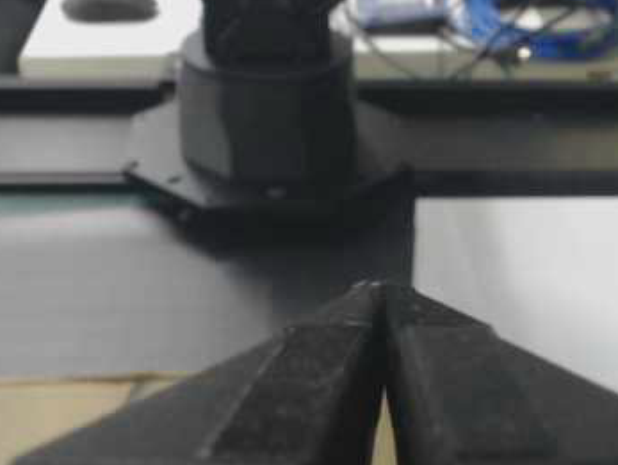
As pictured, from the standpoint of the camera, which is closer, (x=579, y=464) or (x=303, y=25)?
(x=579, y=464)

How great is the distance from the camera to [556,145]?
928mm

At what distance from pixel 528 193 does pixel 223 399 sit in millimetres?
764

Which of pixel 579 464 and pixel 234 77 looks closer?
pixel 579 464

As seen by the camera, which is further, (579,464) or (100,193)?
(100,193)

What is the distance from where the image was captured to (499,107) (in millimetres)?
991

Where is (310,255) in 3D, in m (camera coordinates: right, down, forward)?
(0.001, 0.015, 0.760)

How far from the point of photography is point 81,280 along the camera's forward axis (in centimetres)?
72.8

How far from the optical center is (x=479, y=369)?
0.372 ft

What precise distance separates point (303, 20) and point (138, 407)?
63.5cm

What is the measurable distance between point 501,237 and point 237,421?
0.702m

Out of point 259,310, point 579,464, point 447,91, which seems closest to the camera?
point 579,464

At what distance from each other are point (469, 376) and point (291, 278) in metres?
0.623

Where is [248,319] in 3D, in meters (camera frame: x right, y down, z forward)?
(-0.036, 0.052, 0.690)

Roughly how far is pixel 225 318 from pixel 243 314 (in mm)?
11

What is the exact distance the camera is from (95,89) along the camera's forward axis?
0.974 metres

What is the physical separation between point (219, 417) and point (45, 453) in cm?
1.5

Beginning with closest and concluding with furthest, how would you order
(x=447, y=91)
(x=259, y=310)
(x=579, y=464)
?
(x=579, y=464) < (x=259, y=310) < (x=447, y=91)

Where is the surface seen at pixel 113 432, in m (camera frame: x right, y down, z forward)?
(-0.017, 0.017, 0.100)

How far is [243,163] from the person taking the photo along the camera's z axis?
0.769 m

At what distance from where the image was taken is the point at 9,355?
65.5 centimetres

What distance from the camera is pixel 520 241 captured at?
0.783 m

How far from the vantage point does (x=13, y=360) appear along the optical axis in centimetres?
65.0
